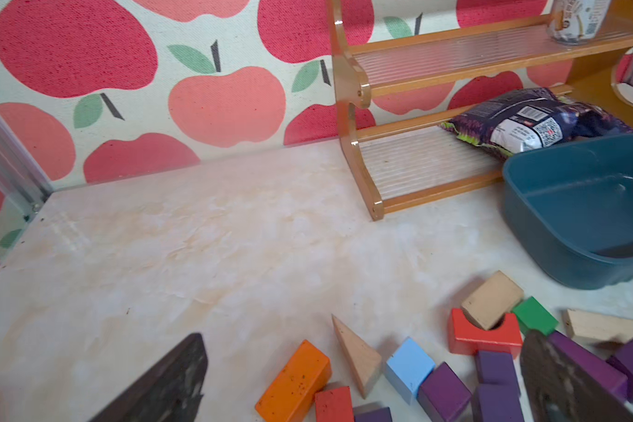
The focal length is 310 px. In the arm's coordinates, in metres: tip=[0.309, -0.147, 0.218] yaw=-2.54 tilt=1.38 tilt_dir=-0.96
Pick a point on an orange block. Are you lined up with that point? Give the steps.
Orange block: pixel (293, 390)
Where the gripper would land if lowered vertically: below the picture
Gap right in the picture ≈ -0.060 m
Gap up in the picture ≈ 0.049 m
Picture right, in the arm's axes = (cos(yaw), sin(yaw)) = (cos(-2.54), sin(-2.54)) = (-0.824, -0.566)
Picture up, in the arm's axes = (-sin(yaw), cos(yaw)) = (0.566, -0.824)
Move = gap right · picture right + gap up · picture up = -0.060 · (-0.824, -0.566) + 0.049 · (0.566, -0.824) = (0.077, -0.006) m
New position = tip + move = (0.309, -0.147) + (0.077, -0.006) = (0.386, -0.153) m
Distance to move = √(0.077² + (-0.006)²) = 0.077 m
Lined up (within 0.02 m)? 0.077 ≥ 0.02, so no
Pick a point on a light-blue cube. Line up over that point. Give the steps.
Light-blue cube: pixel (410, 368)
Where the gripper would land if lowered vertically: below the picture
Gap right in the picture ≈ 0.034 m
Gap up in the picture ≈ 0.062 m
Picture right, in the arm's axes = (cos(yaw), sin(yaw)) = (cos(-2.54), sin(-2.54)) = (-0.824, -0.566)
Picture up, in the arm's axes = (-sin(yaw), cos(yaw)) = (0.566, -0.824)
Move = gap right · picture right + gap up · picture up = 0.034 · (-0.824, -0.566) + 0.062 · (0.566, -0.824) = (0.007, -0.070) m
New position = tip + move = (0.309, -0.147) + (0.007, -0.070) = (0.316, -0.217) m
Distance to move = √(0.007² + (-0.070)²) = 0.070 m
Already lined up (within 0.02 m)? 0.070 ≥ 0.02, so no
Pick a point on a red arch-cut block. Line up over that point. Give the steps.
Red arch-cut block: pixel (460, 334)
Where the gripper would land if lowered vertically: below the picture
Gap right in the picture ≈ 0.082 m
Gap up in the picture ≈ 0.088 m
Picture right, in the arm's axes = (cos(yaw), sin(yaw)) = (cos(-2.54), sin(-2.54)) = (-0.824, -0.566)
Picture up, in the arm's axes = (-sin(yaw), cos(yaw)) = (0.566, -0.824)
Move = gap right · picture right + gap up · picture up = 0.082 · (-0.824, -0.566) + 0.088 · (0.566, -0.824) = (-0.018, -0.119) m
New position = tip + move = (0.309, -0.147) + (-0.018, -0.119) = (0.291, -0.266) m
Distance to move = √((-0.018)² + (-0.119)²) = 0.120 m
Already lined up (within 0.02 m)? 0.120 ≥ 0.02, so no
